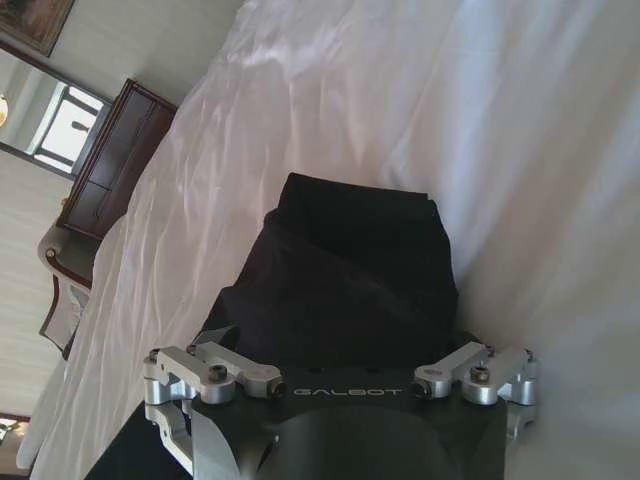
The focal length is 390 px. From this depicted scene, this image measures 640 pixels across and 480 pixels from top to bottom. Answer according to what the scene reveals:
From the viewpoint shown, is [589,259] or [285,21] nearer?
[589,259]

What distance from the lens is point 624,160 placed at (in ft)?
0.449

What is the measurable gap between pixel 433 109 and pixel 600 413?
17.4cm

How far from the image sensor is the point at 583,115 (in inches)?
6.12

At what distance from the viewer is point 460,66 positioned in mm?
226

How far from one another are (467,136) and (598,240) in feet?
0.290

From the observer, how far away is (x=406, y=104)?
25.5 cm

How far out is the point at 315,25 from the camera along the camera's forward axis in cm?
47.3

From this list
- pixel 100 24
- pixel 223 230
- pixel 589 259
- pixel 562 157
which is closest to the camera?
pixel 589 259

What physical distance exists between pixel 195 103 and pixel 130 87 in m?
1.824

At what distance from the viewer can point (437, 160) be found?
213 millimetres

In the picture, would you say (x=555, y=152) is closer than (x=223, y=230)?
Yes

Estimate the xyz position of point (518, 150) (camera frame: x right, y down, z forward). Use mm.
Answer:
(91, -42, 175)

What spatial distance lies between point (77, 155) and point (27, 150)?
32.5cm

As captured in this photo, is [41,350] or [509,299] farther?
[41,350]

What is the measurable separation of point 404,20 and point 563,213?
0.217 metres

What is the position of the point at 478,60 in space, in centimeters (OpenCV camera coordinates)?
(9.0, -10.2, 21.6)

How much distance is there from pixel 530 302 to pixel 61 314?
395.8cm

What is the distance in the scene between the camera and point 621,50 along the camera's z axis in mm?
153

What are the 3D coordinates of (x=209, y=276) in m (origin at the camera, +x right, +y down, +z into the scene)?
(-0.111, 0.034, 0.409)

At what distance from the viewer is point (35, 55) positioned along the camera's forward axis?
275.5cm

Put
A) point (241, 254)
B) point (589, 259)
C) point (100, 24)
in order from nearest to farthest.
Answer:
point (589, 259) → point (241, 254) → point (100, 24)

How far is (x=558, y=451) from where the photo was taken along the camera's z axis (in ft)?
0.404
